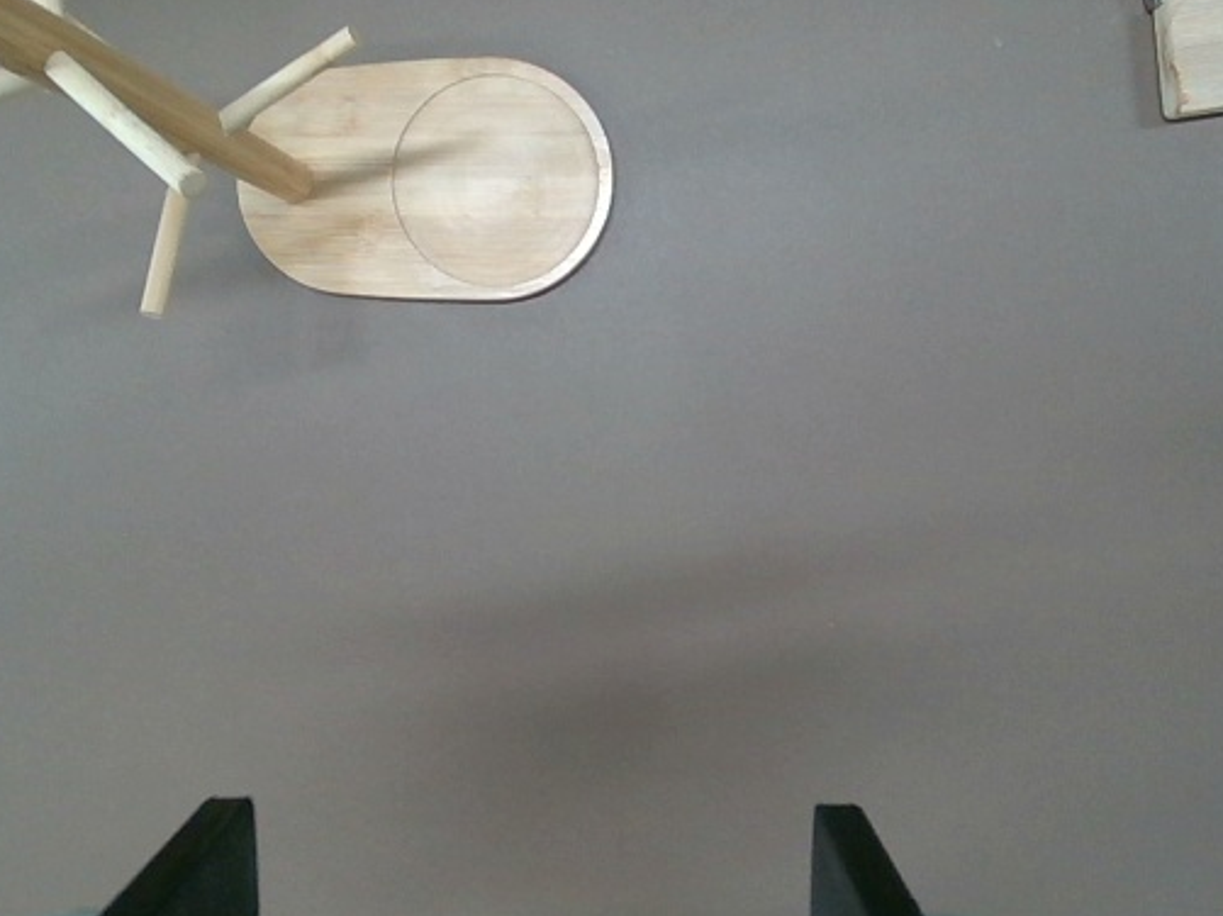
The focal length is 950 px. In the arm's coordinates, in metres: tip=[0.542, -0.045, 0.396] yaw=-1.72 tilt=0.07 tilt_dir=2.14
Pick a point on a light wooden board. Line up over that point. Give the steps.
Light wooden board: at (461, 171)
Spot straight below the gripper: (614, 479)
Offset right in the picture ≈ -0.085 m
Offset up in the picture ≈ 0.179 m
Picture right, in the arm's axes = (cos(yaw), sin(yaw)) = (cos(-1.72), sin(-1.72)) = (-0.149, -0.989)
Picture up, in the arm's axes = (-sin(yaw), cos(yaw)) = (0.989, -0.149)
Move = offset right × picture right + offset up × picture up = -0.085 × (-0.149, -0.989) + 0.179 × (0.989, -0.149) = (0.190, 0.057) m
Goal = tip + move = (0.542, -0.045) + (0.190, 0.057) = (0.732, 0.012) m
Length of the move = √(0.190² + 0.057²) = 0.198 m
Lined up before moving (within 0.02 m)? 0.198 ≥ 0.02, so no
